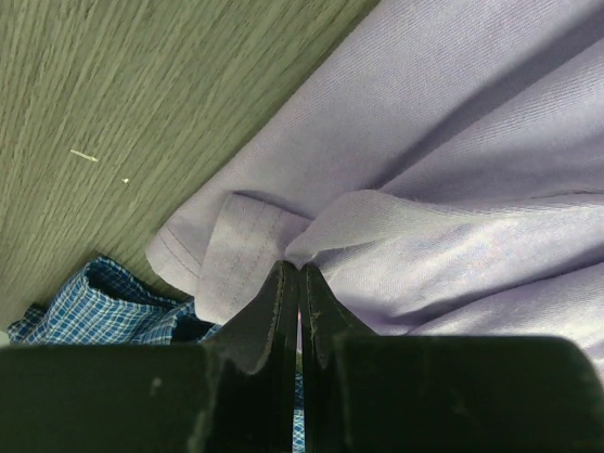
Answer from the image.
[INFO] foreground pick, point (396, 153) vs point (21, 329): Point (396, 153).
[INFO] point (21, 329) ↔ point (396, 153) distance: 10 inches.
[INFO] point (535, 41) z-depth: 4 inches.
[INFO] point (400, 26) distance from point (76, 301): 8 inches.
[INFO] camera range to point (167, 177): 7 inches.
